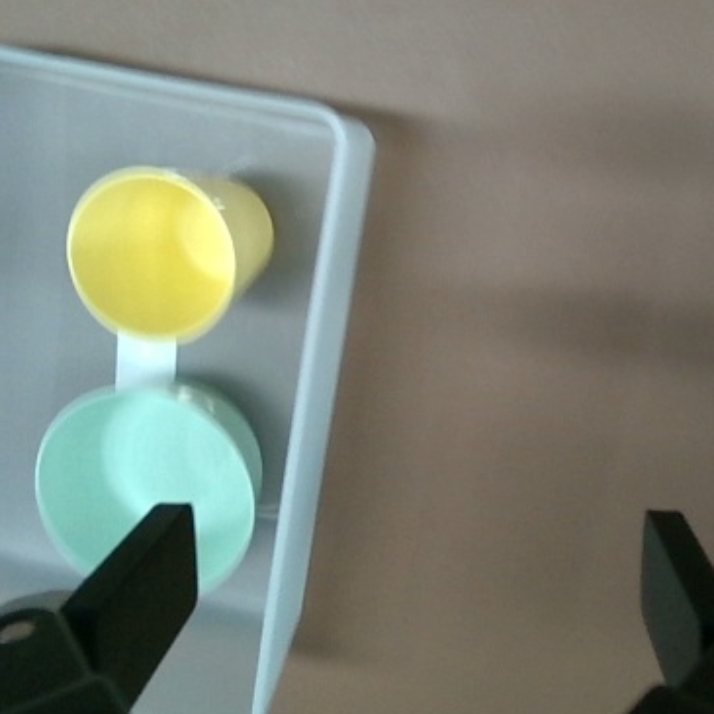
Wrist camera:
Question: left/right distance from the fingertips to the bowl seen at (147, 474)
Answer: left: 17.5 centimetres

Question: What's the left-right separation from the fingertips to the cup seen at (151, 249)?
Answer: left: 14.9 centimetres

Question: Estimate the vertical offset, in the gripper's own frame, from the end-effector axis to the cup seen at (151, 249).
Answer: up: 5.1 centimetres

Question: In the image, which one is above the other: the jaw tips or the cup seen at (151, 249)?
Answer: the cup seen at (151, 249)

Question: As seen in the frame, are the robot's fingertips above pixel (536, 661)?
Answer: yes

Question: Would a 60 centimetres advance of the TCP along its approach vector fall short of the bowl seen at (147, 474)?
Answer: no

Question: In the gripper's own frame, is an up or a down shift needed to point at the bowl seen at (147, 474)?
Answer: down

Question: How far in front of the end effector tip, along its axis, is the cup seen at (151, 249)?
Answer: 21.9 centimetres

